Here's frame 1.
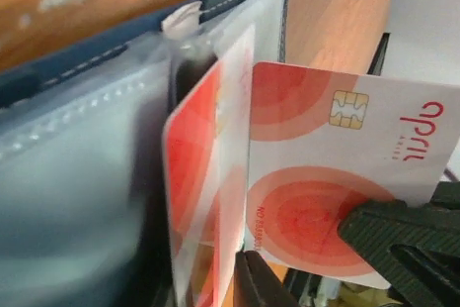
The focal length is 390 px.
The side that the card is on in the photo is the right.
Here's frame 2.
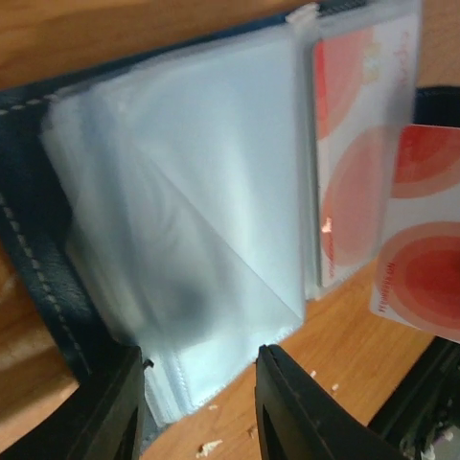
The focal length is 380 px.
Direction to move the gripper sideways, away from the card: left.
